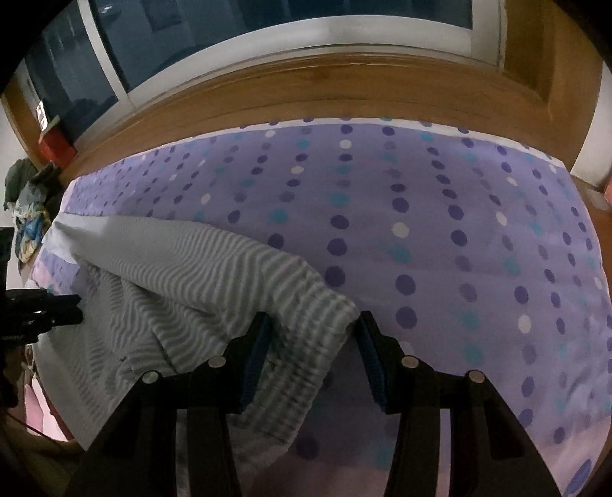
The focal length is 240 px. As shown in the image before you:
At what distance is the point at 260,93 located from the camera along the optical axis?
0.767 feet

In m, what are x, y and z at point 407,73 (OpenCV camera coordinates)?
(0.105, -0.197, 0.174)

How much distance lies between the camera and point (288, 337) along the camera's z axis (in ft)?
0.35

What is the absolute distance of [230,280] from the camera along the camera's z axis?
121 millimetres

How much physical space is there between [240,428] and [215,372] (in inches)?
1.73

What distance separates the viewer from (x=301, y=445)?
0.301ft

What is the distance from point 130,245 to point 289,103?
0.749ft

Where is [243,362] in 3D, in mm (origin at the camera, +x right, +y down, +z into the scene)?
(-24, 38, 78)

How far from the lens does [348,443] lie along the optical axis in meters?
0.09

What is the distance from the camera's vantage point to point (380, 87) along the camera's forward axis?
0.20 m

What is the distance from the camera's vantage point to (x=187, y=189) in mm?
196

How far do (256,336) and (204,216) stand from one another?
11.9 cm

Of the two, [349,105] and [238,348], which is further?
[349,105]

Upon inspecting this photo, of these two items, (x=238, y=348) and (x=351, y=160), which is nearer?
(x=238, y=348)

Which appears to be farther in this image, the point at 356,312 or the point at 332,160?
the point at 332,160

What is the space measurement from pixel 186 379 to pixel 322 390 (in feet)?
0.22

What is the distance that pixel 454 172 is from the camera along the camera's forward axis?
145 millimetres
